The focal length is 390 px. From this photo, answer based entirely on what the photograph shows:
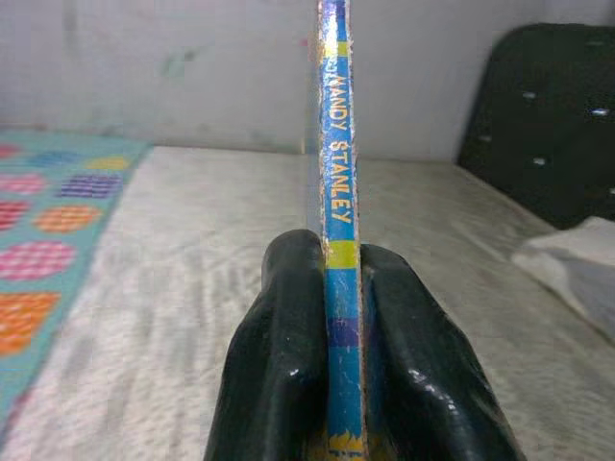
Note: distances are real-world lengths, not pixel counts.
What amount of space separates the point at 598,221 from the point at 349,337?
1079 mm

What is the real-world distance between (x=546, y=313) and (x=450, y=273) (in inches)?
7.81

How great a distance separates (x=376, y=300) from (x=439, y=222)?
108.3 cm

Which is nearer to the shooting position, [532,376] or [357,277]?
[357,277]

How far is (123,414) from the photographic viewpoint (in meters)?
0.476

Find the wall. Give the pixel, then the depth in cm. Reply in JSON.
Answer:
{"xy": [172, 68], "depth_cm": 126.6}

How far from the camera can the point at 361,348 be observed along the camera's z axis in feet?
0.226

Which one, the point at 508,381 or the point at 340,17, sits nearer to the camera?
the point at 340,17

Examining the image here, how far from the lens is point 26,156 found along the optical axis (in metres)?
1.085

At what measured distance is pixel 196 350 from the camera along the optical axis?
0.577 metres

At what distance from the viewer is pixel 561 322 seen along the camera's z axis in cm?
76.8

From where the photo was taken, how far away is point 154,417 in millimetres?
477

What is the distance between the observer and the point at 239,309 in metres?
0.667

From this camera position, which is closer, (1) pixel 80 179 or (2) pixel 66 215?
(2) pixel 66 215

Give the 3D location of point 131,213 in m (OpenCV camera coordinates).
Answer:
(-0.421, -0.034, 0.906)

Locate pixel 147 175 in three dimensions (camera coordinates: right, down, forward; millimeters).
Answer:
(-465, -150, 1102)

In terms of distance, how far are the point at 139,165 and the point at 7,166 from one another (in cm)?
31.7

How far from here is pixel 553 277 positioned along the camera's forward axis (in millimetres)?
838
